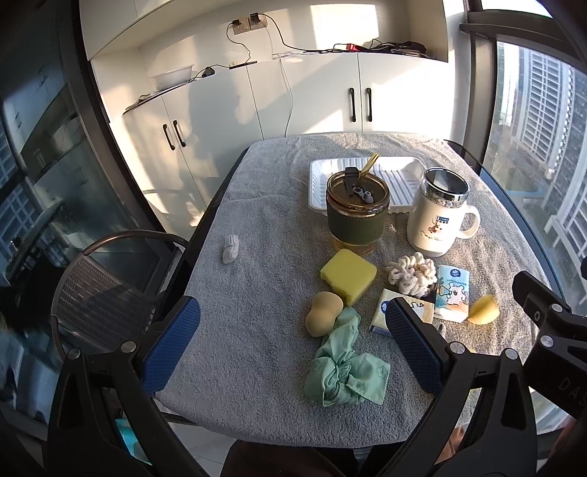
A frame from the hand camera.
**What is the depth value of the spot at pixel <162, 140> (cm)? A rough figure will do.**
It's about 84 centimeters away.

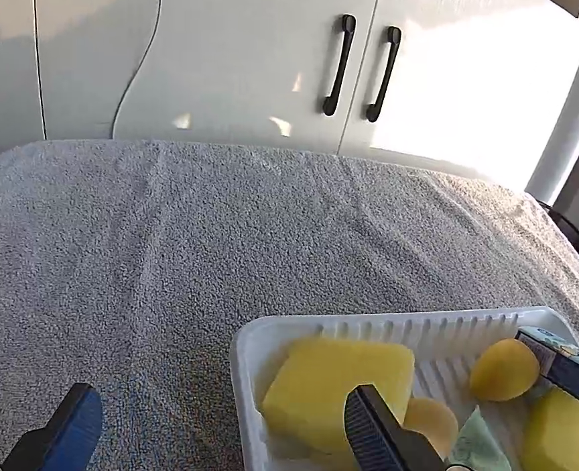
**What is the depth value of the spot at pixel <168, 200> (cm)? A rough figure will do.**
It's about 33 centimeters away.

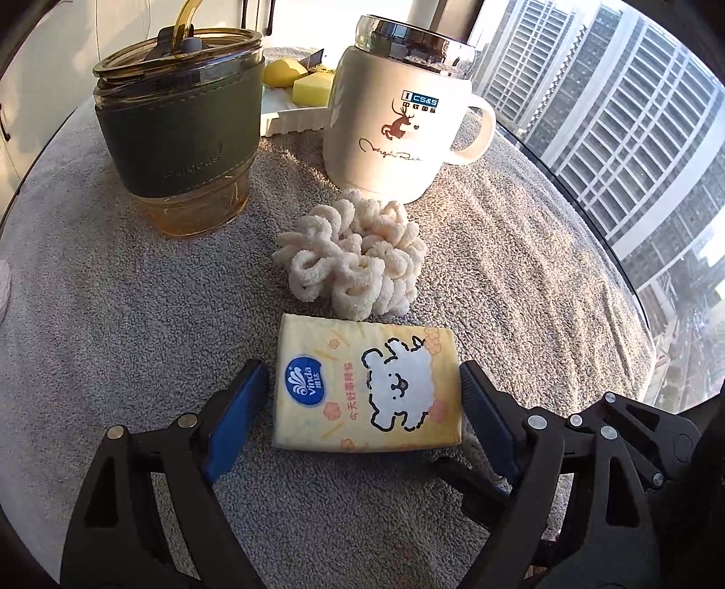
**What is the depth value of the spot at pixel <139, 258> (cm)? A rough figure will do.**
It's about 13 centimeters away.

